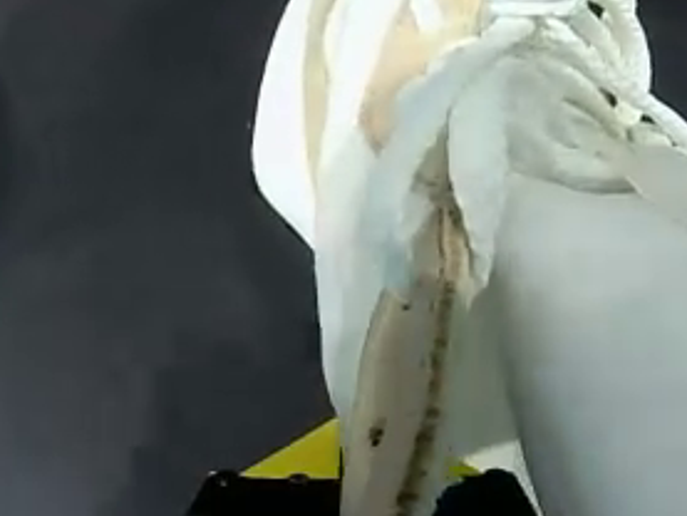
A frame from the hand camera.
whats closer to the camera pixel x=23, y=494 or pixel x=249, y=107
[A] pixel x=23, y=494
[B] pixel x=249, y=107
=> B
I'm wondering how far pixel x=182, y=177 is from pixel x=23, y=494.
[A] 27.3 cm
[B] 41.3 cm
[C] 62.5 cm
[D] 18.0 cm
=> A
What's the distance to pixel x=217, y=115 from the camera position?
[A] 27.3 cm
[B] 47.5 cm
=> A
Distance from pixel x=145, y=83 to pixel x=288, y=410?
[A] 44.7 cm
[B] 208.2 cm
[C] 20.7 cm
[D] 96.4 cm
=> C
